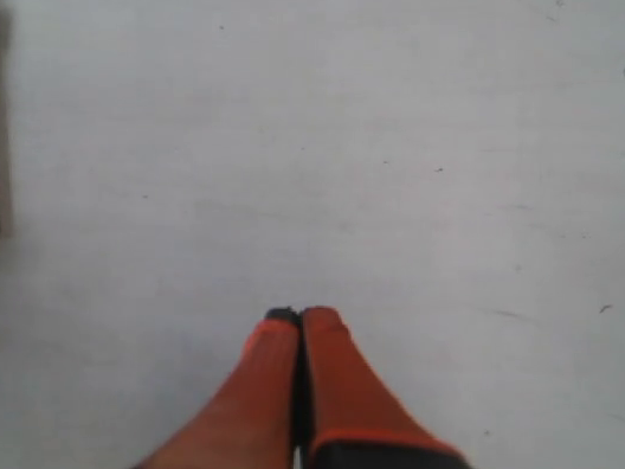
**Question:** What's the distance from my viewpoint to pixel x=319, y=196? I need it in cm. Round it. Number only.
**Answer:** 24

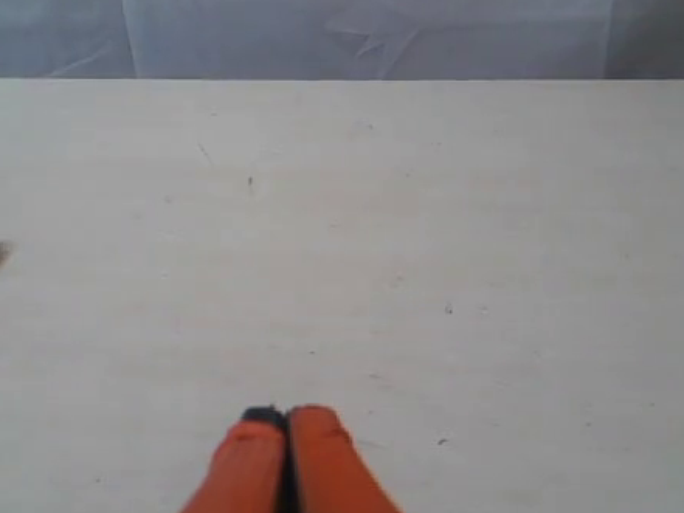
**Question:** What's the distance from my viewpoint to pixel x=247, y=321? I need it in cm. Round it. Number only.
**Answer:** 40

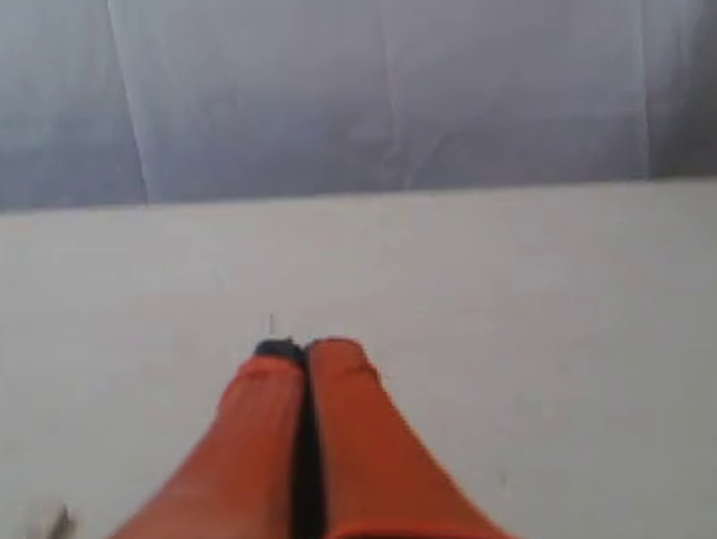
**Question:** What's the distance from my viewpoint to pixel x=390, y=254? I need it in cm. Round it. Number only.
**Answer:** 62

